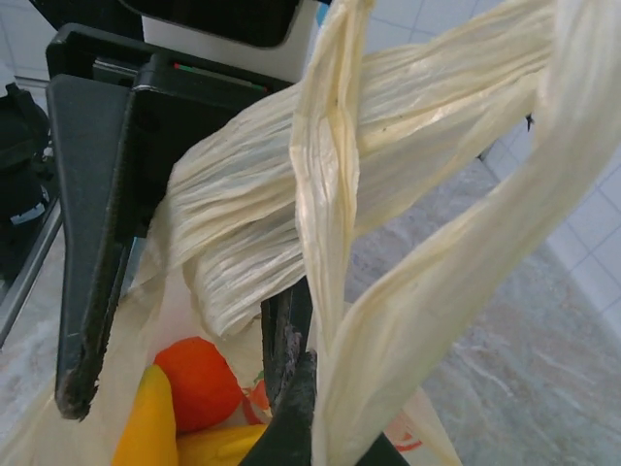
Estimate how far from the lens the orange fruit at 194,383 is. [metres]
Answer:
About 0.313 m
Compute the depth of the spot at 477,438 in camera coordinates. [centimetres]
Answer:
About 37.2 cm
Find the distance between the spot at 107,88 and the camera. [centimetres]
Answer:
About 9.8 cm
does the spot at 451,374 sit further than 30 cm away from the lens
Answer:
Yes
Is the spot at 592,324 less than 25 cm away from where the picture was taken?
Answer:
No
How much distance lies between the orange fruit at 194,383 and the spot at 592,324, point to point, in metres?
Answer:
About 0.531 m
